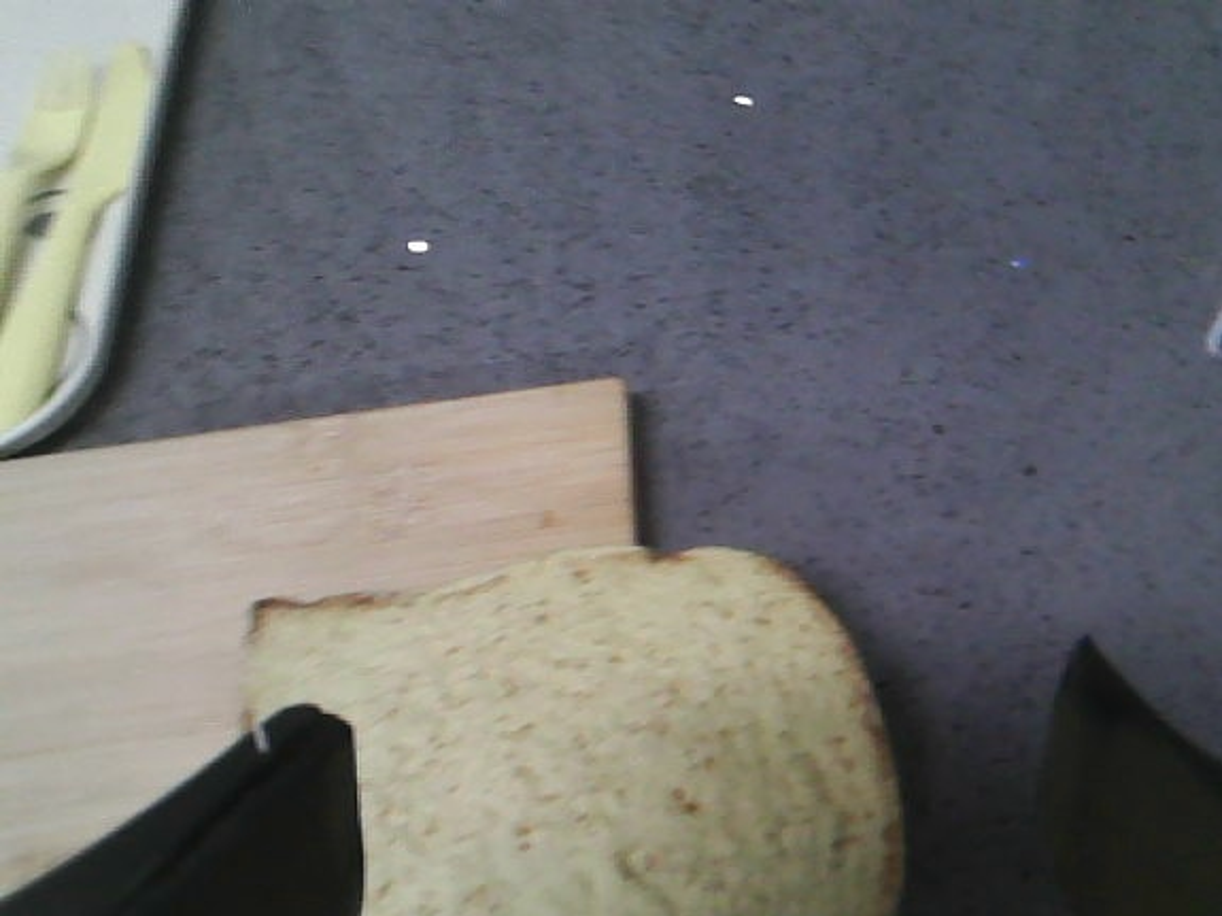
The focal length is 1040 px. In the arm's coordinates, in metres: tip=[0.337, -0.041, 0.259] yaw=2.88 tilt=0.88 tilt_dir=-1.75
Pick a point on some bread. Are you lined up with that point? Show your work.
Bread: at (619, 789)
Spot straight below the gripper: (761, 914)
Gap right in the image: about -0.030 m
Gap up in the image: about 0.027 m
Image right, in the arm's axes = (cos(yaw), sin(yaw)) = (cos(2.88), sin(2.88)) = (-0.966, 0.259)
Image up, in the arm's axes = (-sin(yaw), cos(yaw)) = (-0.259, -0.966)
Move = gap right * image right + gap up * image up = -0.030 * (-0.966, 0.259) + 0.027 * (-0.259, -0.966) = (0.022, -0.034) m
Target = tip + move = (0.337, -0.041) + (0.022, -0.034) = (0.359, -0.075) m
Distance to move = sqrt(0.022^2 + (-0.034)^2) = 0.040 m
Lined up (within 0.02 m)? 0.040 >= 0.02, so no
